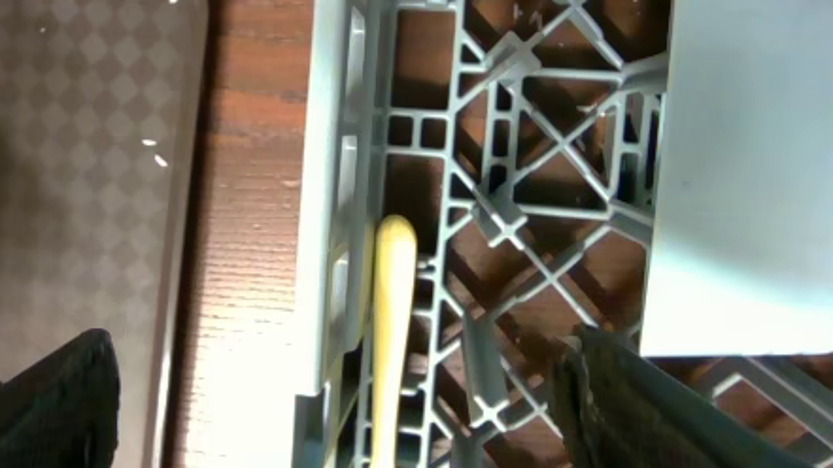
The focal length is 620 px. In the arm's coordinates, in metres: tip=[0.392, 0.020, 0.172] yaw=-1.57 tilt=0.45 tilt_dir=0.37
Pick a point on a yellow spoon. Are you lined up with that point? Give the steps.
Yellow spoon: at (395, 233)
Spot straight below the gripper: (395, 242)
Error right in the picture ≈ 0.000 m
Error up in the picture ≈ 0.004 m
Picture right, in the arm's axes = (cos(yaw), sin(yaw)) = (cos(-1.57), sin(-1.57)) = (0.001, -1.000)
Picture up, in the arm's axes = (-sin(yaw), cos(yaw)) = (1.000, 0.001)
Move = error right × picture right + error up × picture up = 0.000 × (0.001, -1.000) + 0.004 × (1.000, 0.001) = (0.004, 0.000) m
New position = tip + move = (0.392, 0.020) + (0.004, 0.000) = (0.396, 0.020) m
Length of the move = √(0.004² + 0.000²) = 0.004 m
Lined up (within 0.02 m)? 0.004 < 0.02, so yes
